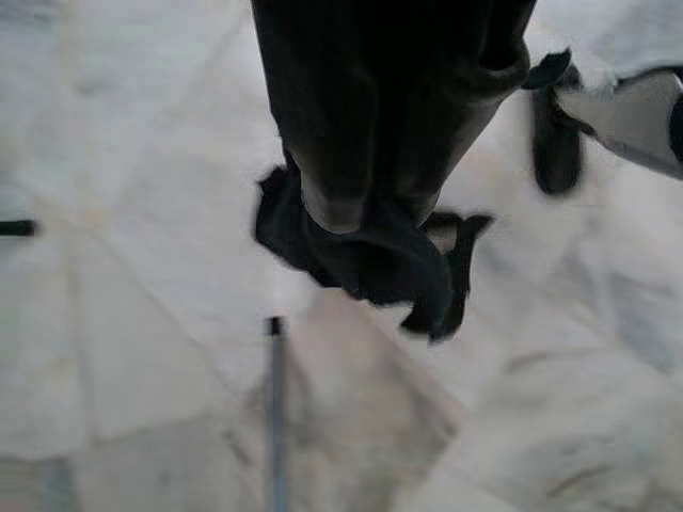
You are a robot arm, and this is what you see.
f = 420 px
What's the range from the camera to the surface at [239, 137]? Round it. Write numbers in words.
Twenty-three inches.
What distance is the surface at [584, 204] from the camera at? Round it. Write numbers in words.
Twenty-five inches.
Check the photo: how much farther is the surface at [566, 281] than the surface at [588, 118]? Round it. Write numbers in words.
Seven inches.
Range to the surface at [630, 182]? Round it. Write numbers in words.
Twenty-five inches.
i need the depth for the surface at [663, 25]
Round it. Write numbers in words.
Twenty-four inches.
